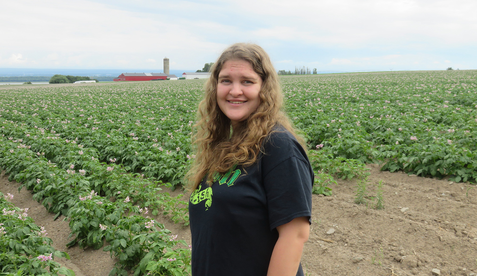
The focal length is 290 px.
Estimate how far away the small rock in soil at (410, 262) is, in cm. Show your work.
Edges: (401, 262), (417, 261)
Actual size ≈ 16.8 cm
Apparent size = √((417 - 401)² + (262 - 261)²) = 16 px
Depth = focal length × actual size / apparent size = 290 × 16.8 / 16 = 304.5 cm
